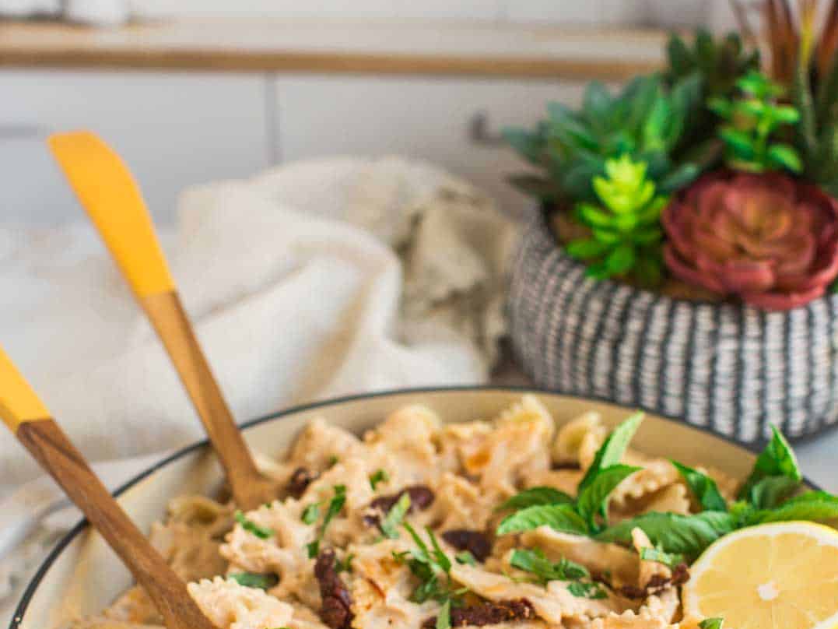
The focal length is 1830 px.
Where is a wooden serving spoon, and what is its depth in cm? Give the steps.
Location: (156, 293)
Opposite edges: (75, 131), (257, 504)
Span in the image = √((257 - 75)² + (504 - 131)²) = 415 px
True span ≈ 16.3 cm
Distance = focal length · true span / span in the image = 1830 · 16.3 / 415 = 71.9 cm
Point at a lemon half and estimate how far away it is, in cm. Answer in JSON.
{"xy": [786, 599], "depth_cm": 62.0}
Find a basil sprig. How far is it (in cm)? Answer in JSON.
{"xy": [738, 515], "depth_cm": 65.9}
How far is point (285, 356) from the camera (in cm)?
80.7
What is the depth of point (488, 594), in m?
0.64
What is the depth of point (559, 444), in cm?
72.1
